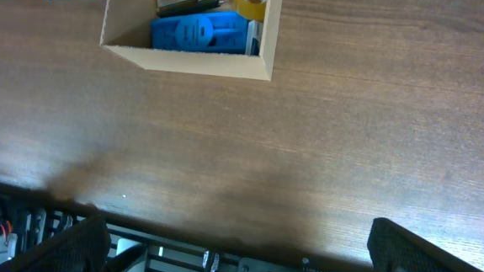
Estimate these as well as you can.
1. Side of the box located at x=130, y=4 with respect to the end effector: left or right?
Left.
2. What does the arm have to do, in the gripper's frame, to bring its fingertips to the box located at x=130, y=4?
Left by 147 mm, up by 72 mm, forward by 322 mm.
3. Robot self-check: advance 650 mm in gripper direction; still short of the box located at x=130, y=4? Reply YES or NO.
NO.
